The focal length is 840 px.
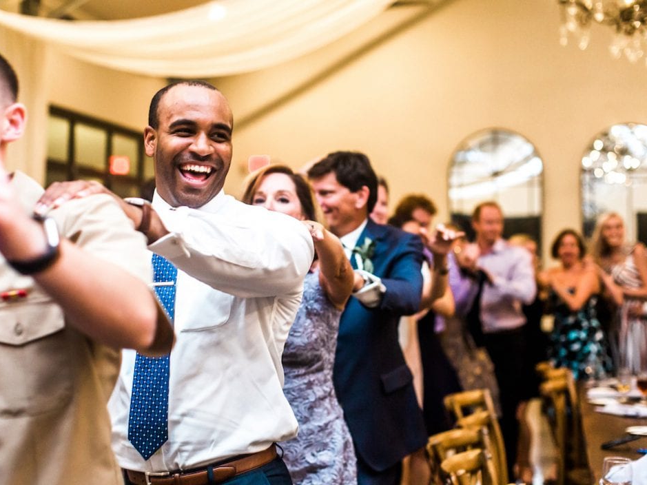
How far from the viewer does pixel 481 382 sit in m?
4.83

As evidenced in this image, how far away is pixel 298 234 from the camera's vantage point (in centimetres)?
158

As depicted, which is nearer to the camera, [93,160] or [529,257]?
[529,257]

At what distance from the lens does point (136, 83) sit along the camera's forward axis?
9.13m

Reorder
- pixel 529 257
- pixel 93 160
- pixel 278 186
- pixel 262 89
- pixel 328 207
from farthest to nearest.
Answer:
pixel 262 89 > pixel 93 160 > pixel 529 257 > pixel 328 207 > pixel 278 186

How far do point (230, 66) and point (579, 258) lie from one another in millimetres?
3152

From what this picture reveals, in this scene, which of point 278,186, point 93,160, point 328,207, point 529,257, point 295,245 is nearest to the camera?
point 295,245

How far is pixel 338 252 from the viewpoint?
6.84ft

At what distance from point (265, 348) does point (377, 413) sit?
3.61 feet

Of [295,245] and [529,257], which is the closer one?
[295,245]

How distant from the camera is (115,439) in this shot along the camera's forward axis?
5.65 ft

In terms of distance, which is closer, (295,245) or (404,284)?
(295,245)

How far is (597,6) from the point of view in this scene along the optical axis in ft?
18.8

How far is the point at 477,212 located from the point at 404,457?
3.49 meters

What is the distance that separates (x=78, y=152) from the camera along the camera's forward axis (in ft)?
27.5

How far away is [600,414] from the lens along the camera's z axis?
3.74 metres

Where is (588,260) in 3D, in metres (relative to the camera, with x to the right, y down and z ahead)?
(1.96, 0.13, 6.24)

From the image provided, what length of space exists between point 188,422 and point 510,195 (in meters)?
8.17

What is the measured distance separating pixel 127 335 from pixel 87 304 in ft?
0.24

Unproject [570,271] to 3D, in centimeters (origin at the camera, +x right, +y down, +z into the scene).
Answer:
(181, 21, 618)

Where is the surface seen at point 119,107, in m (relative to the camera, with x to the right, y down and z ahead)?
(-2.14, -1.42, 8.88)

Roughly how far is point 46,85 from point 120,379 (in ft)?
19.6

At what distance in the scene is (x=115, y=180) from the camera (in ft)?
29.1
